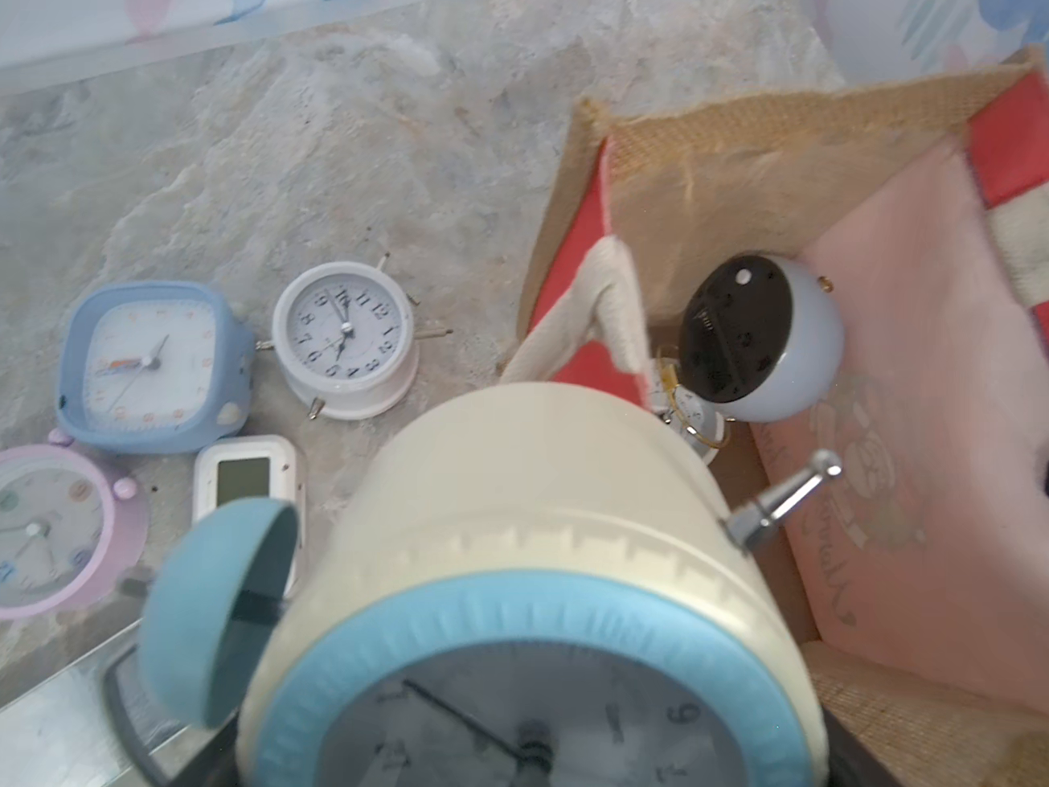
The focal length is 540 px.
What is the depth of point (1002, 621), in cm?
24.2
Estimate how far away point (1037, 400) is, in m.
0.218
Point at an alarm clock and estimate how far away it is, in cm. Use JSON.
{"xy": [155, 351], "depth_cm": 31.3}
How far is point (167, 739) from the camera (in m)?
0.282
